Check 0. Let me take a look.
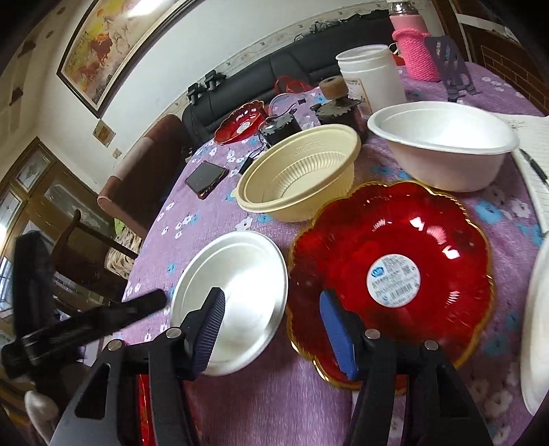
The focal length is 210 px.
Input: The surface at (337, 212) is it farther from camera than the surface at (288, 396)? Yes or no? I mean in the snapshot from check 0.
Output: yes
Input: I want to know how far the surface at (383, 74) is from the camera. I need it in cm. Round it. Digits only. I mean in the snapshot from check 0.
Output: 18
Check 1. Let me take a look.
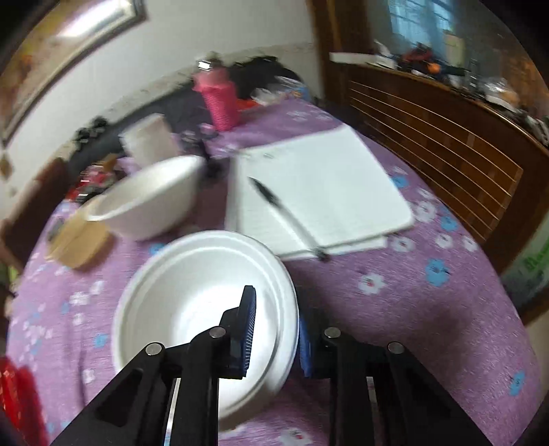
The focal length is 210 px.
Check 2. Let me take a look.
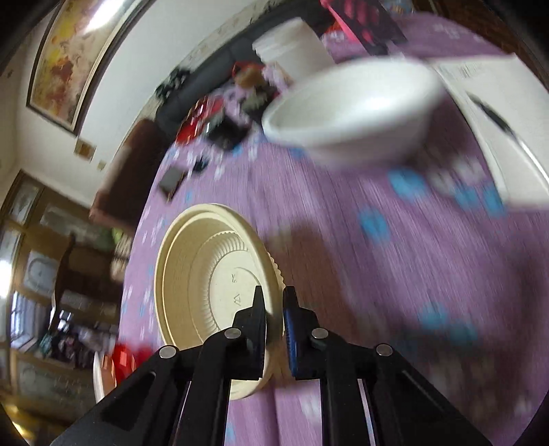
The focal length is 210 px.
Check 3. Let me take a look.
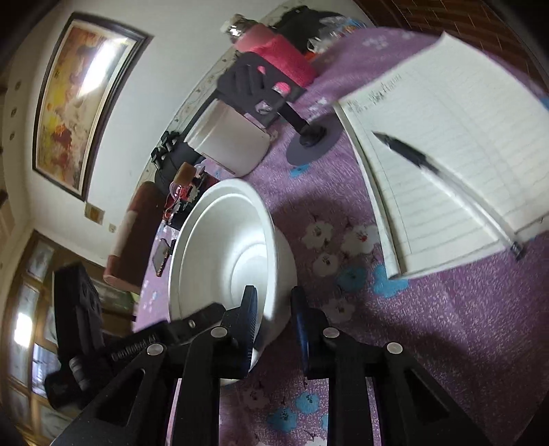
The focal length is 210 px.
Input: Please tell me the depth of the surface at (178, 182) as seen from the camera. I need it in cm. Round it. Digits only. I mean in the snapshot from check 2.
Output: 41
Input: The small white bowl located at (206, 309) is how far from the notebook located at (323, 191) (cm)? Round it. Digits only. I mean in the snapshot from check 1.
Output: 16
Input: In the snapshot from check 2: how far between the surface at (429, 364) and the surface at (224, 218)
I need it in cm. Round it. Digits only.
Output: 16
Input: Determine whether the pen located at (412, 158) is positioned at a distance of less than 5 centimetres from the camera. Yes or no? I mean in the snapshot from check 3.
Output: no
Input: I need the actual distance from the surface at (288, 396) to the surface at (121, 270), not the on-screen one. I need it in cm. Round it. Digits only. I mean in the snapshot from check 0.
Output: 250
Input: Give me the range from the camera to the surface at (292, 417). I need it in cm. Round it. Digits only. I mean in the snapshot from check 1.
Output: 10
